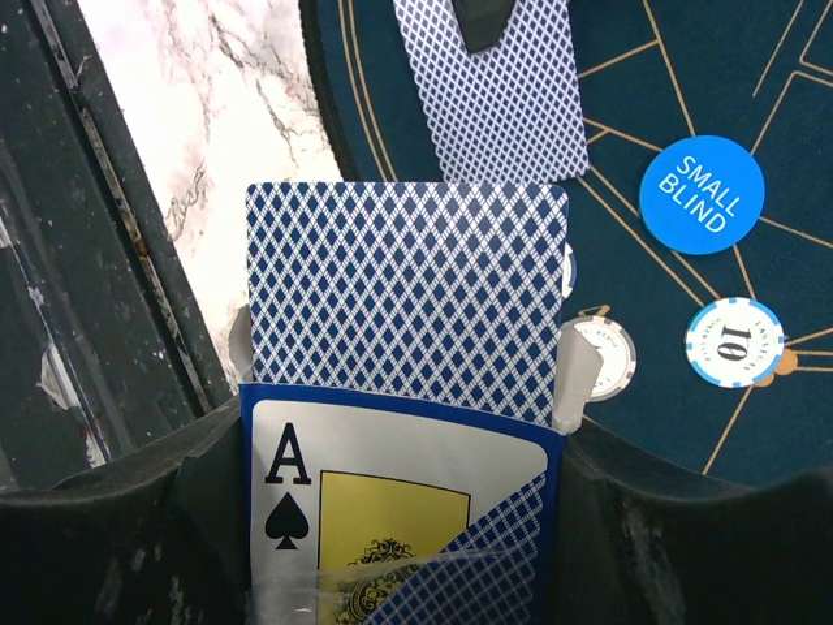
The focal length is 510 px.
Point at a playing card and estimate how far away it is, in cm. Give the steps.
Pixel: (368, 481)
Endpoints: (252, 502), (551, 518)
Size in the image = √((551 − 252)² + (518 − 502)²) = 299 px
Physical size ≈ 6.0 cm
Depth = focal length × physical size / size in the image = 510 × 6.0 / 299 = 10.2 cm
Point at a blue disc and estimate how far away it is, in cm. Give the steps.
Pixel: (700, 192)
Endpoints: (657, 238), (746, 150)
Size in the image = √((746 − 657)² + (238 − 150)²) = 125 px
Physical size ≈ 5.1 cm
Depth = focal length × physical size / size in the image = 510 × 5.1 / 125 = 20.8 cm
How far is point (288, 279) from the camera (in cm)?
9.9
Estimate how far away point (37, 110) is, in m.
0.28
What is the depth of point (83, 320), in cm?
28.4
